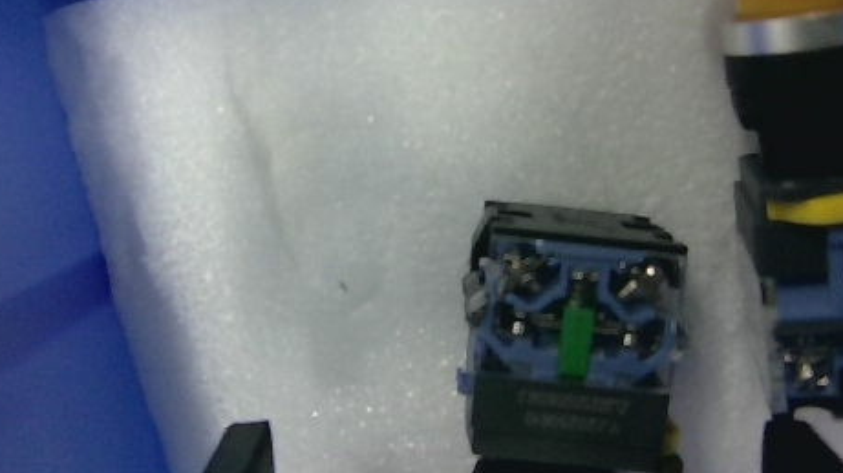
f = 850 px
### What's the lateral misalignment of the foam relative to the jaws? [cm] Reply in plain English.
Maybe 4.2 centimeters to the left.

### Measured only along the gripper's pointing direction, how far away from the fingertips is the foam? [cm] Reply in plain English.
1.8 centimeters or so.

